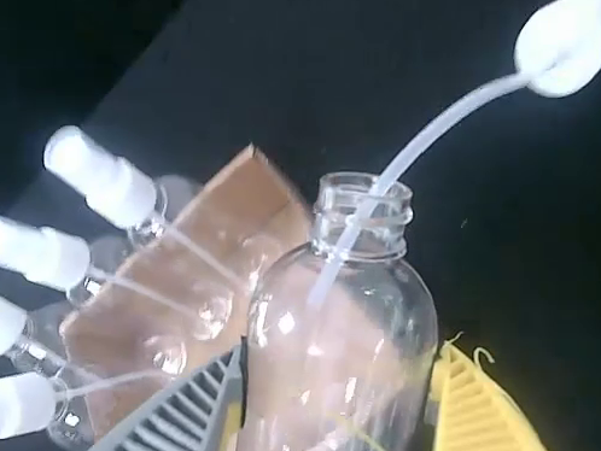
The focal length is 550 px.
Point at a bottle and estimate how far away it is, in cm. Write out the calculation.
Position in the image: (332, 364)
Edge pixels: (247, 366), (426, 384)
Apparent span = √((426 - 247)² + (384 - 366)²) = 180 px
Physical span ≈ 4.0 cm
Depth = focal length × physical span / apparent span = 550 × 4.0 / 180 = 12.2 cm
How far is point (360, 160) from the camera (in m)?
0.328
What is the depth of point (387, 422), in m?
0.119
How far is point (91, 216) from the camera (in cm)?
44.8
